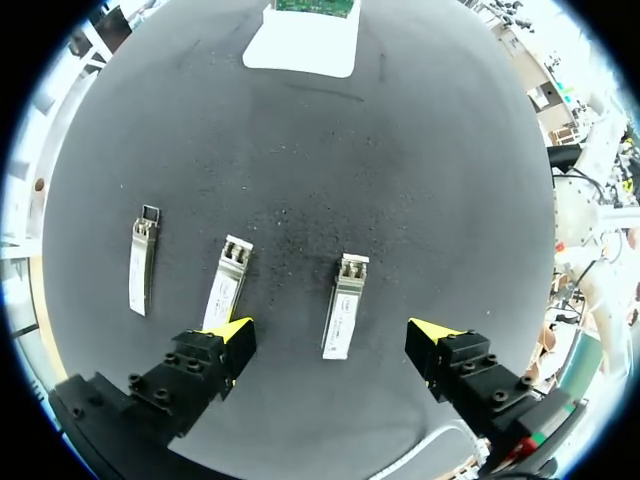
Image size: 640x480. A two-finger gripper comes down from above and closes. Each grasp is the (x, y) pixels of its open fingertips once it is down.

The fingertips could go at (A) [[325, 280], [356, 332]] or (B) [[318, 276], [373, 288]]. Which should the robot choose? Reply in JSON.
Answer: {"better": "B", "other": "slips"}

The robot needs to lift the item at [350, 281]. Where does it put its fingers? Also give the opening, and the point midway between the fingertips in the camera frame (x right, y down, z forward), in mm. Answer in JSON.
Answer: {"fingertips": [[308, 304], [372, 310]], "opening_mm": 37, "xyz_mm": [7, 35, 111]}

